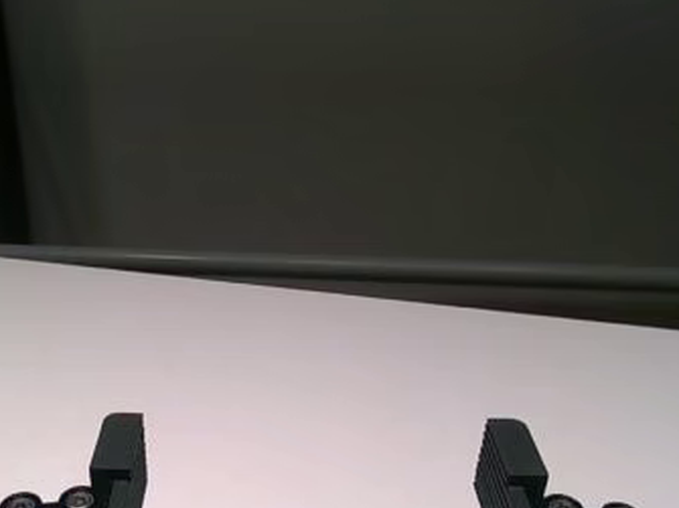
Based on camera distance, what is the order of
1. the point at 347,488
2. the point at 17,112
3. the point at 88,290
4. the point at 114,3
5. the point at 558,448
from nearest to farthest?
the point at 347,488
the point at 558,448
the point at 88,290
the point at 114,3
the point at 17,112

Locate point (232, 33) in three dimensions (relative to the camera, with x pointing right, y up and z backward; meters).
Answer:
(-0.116, 0.234, -0.875)

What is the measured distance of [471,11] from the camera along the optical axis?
2.842 ft

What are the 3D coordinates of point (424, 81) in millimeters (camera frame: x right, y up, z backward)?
(89, 183, -896)

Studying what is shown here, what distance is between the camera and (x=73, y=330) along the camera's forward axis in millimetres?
419

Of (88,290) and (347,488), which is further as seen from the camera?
(88,290)

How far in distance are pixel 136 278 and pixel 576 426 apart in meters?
0.264

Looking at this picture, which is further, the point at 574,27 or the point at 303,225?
the point at 303,225

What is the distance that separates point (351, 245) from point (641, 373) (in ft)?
1.963

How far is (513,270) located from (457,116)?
0.208 m

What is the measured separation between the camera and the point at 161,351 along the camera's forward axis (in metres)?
0.404

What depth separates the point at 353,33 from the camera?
875 mm

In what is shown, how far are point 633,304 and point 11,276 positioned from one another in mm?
677

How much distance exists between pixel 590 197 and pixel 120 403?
0.717 m

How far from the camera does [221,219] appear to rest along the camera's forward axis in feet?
3.179

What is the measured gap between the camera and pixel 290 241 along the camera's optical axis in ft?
3.222

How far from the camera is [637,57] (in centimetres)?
88.5

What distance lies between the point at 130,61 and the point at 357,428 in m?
0.656

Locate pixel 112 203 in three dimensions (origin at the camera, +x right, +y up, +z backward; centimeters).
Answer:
(-27.7, 6.1, -96.3)

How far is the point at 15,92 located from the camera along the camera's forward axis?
0.922 meters

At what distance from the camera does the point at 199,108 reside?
911 mm

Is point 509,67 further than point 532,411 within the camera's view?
Yes

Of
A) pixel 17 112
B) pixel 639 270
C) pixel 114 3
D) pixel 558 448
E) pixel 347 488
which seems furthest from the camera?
pixel 17 112
